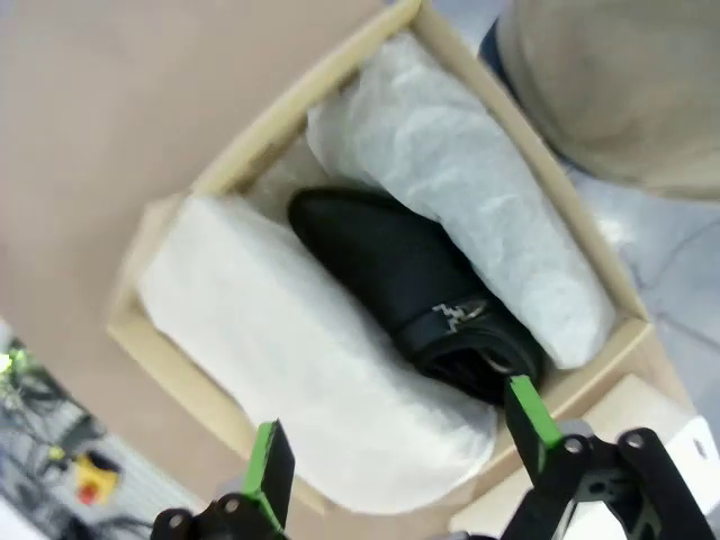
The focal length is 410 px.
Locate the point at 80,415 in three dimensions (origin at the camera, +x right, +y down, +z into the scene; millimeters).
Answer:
(-511, 219, 571)

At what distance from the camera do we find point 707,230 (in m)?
1.210

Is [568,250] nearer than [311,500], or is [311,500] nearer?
[568,250]

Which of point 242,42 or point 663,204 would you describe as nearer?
point 242,42

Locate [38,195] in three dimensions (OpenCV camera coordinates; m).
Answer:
(-0.391, -0.115, 0.359)

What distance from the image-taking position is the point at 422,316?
0.298 meters

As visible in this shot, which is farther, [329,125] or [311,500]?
[311,500]

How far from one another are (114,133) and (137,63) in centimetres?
7.7

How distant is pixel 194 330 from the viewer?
13.94 inches

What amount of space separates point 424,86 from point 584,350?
0.804 ft

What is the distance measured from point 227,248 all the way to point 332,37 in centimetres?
22.0

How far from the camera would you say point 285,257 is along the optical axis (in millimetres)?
301

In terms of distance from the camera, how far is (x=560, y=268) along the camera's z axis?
0.936 feet

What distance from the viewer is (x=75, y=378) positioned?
0.433m

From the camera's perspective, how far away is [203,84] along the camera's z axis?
337mm

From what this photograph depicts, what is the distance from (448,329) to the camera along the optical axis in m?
0.295

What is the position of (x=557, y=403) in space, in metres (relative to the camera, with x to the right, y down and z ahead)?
(0.164, 0.097, 0.319)

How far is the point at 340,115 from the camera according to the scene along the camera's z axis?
1.021ft

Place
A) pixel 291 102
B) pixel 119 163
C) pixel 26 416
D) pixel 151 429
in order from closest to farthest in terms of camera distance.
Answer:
pixel 291 102 < pixel 119 163 < pixel 151 429 < pixel 26 416

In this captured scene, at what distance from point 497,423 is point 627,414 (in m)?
0.214

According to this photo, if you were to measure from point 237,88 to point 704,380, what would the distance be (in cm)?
212.0

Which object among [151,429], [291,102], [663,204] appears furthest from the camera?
[663,204]

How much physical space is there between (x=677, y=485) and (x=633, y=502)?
0.016 m
